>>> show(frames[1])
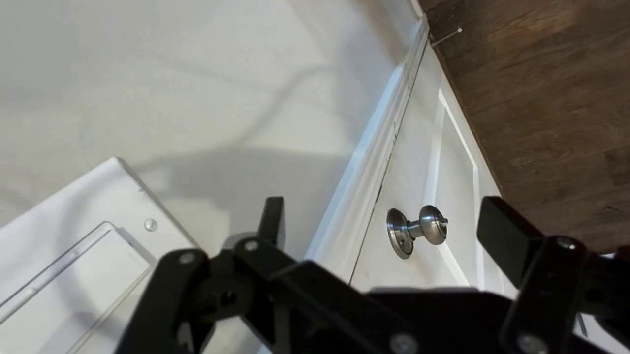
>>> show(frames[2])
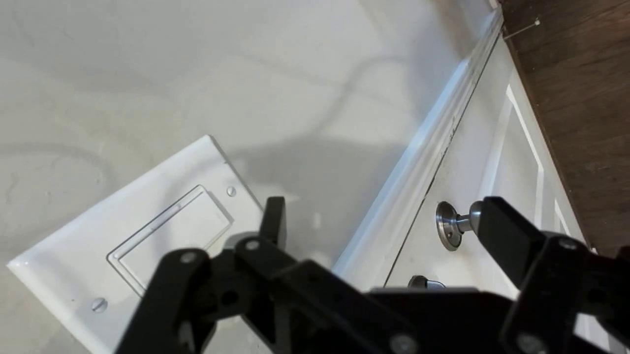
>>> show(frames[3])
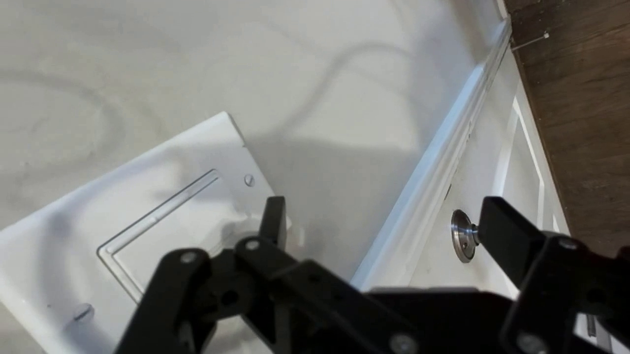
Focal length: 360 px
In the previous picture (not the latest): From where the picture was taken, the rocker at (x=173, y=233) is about 20.3 centimeters away.
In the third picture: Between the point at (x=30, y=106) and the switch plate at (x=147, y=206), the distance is 5.6 centimeters.
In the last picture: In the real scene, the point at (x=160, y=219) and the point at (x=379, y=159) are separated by 22.2 centimeters, point to point.
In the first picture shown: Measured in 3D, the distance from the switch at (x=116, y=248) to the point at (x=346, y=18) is 52.7 centimeters.
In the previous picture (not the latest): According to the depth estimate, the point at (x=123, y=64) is 21.4 centimeters from the camera.
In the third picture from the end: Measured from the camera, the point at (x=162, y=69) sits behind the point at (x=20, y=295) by 10.4 centimeters.
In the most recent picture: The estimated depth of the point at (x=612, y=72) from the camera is 110.7 centimeters.
